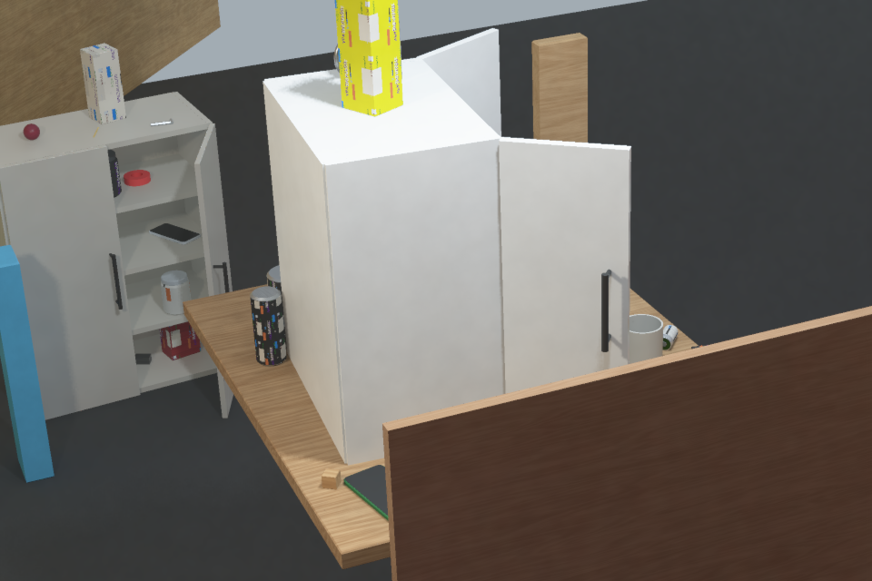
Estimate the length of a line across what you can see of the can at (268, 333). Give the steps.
Physical size ≈ 14.3 cm
Edge pixels: (264, 286), (272, 366)
Apparent size = √((272 - 264)² + (366 - 286)²) = 80 px
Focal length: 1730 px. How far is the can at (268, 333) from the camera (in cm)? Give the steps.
Depth = focal length × physical size / apparent size = 1730 × 14.3 / 80 = 309.2 cm
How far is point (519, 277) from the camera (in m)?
2.65
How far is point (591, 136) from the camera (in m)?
6.37
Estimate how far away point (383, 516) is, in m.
2.58
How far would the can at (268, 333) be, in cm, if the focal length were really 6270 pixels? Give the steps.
Depth = focal length × physical size / apparent size = 6270 × 14.3 / 80 = 1120.8 cm
